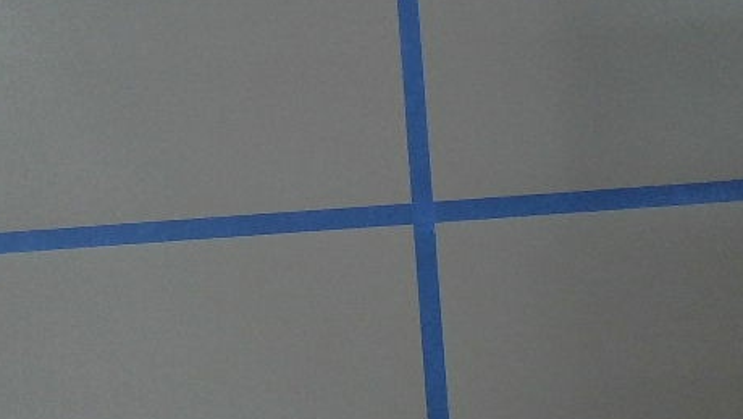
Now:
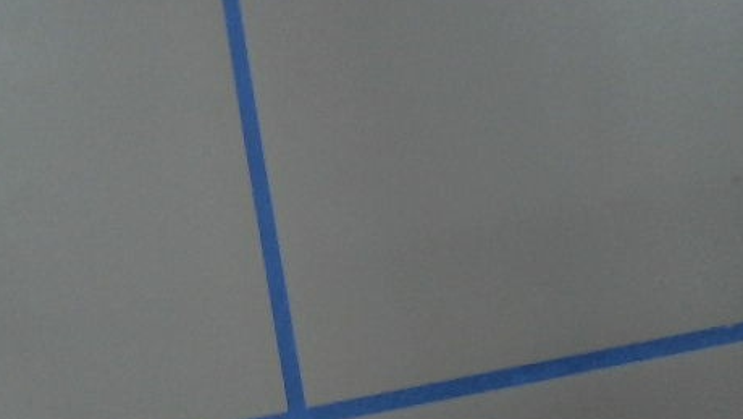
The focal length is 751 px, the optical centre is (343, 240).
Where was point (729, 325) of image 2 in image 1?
out of view
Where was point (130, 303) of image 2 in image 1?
[243, 62]
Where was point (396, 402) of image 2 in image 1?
[535, 204]
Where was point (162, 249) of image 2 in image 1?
[284, 5]
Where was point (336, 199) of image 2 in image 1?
out of view
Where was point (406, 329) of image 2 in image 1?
[556, 125]
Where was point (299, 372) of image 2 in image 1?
[429, 160]
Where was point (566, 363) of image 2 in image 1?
[734, 182]
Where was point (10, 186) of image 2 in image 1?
out of view
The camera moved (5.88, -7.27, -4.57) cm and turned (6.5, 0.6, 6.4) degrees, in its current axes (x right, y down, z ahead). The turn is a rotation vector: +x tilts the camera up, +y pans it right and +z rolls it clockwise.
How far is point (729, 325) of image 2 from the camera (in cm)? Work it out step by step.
Match in image 1: out of view, so can't triangulate
Depth by eye ≈ 40.0 cm
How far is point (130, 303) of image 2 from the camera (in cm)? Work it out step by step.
Match in image 1: (243, 62)
Lens distortion: small
Without the rotation = (243, 62) rotated by (-6.5, -0.6, -6.4) degrees = (223, 162)
Parallax in y = 162 - 303 = -141 px
Pixels from centre = 162 - 240 = -78 px
Depth = (focal length * move down - pixels from centre * move ahead) / parallax = (751 * (-7.27) - (-78) * (-4.57)) / (-141) = (-5459.77 - 356.46) / (-141) = -5816.23 / (-141) = 41.2 cm
